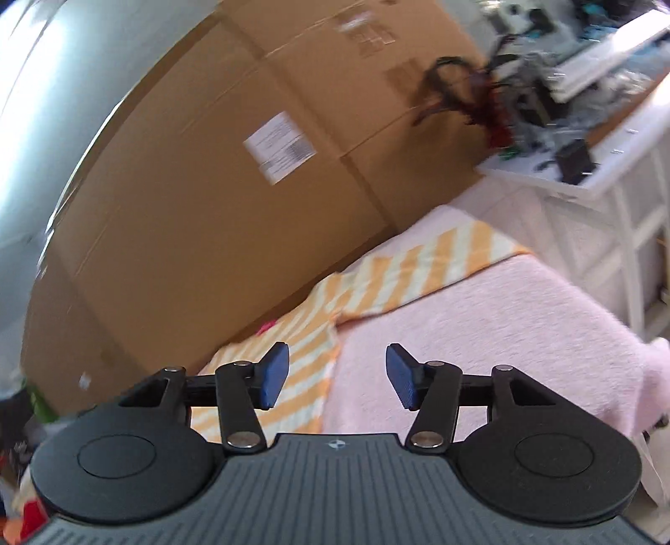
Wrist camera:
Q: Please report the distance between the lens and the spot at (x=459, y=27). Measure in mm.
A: It's roughly 387 millimeters from the lens.
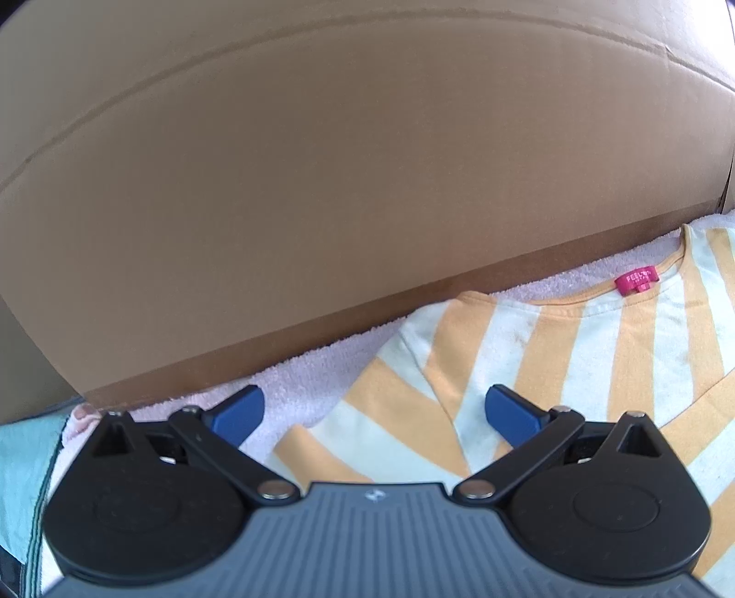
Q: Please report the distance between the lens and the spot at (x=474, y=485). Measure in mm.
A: It's roughly 62 millimeters from the lens.
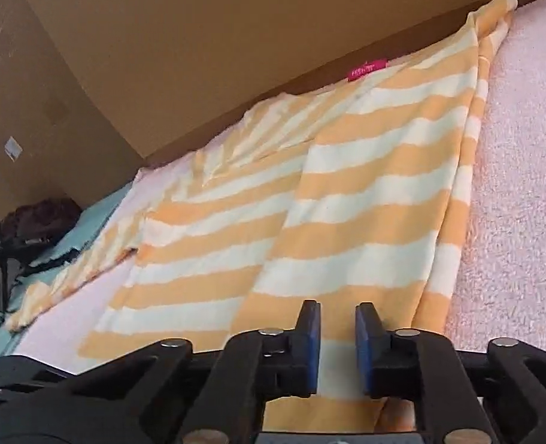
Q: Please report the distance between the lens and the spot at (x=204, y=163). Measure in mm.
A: It's roughly 500 millimeters from the lens.
